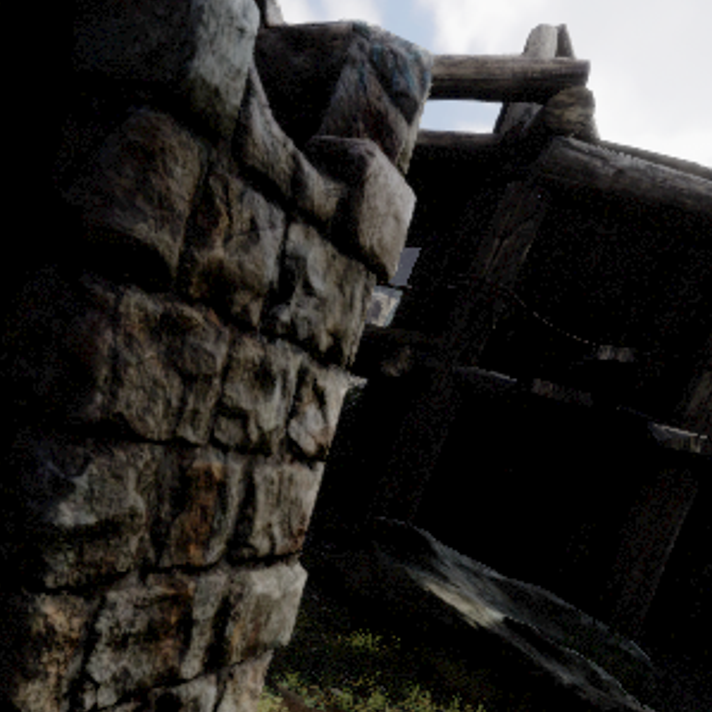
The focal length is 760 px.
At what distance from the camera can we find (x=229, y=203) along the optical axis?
5.75 feet

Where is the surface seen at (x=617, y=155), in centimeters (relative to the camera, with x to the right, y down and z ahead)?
(233, -179, 780)

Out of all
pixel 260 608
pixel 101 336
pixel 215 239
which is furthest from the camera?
pixel 260 608

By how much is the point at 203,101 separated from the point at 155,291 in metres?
0.38

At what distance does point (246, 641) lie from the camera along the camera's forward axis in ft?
7.40

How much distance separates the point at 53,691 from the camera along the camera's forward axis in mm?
1503

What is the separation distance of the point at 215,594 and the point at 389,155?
1.47 metres

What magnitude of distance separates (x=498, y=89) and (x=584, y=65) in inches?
31.1

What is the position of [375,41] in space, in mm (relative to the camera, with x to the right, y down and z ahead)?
(32, -992, 2607)

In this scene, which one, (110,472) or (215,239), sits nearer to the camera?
(110,472)

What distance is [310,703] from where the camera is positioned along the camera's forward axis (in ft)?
15.1

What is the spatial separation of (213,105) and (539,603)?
6247 millimetres

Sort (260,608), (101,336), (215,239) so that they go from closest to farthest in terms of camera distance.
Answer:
(101,336) < (215,239) < (260,608)

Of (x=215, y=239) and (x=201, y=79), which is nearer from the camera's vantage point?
(x=201, y=79)

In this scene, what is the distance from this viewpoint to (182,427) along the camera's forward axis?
1756mm

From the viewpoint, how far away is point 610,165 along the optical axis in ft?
25.3

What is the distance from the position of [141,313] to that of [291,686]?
3.87 m

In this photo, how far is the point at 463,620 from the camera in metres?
5.93

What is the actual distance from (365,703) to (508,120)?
1104 cm

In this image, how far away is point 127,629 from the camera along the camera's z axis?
171 cm

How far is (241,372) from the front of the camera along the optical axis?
1958mm

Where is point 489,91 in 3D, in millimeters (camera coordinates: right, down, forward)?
(1212, -2535, 8106)

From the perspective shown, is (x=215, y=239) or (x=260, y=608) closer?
(x=215, y=239)
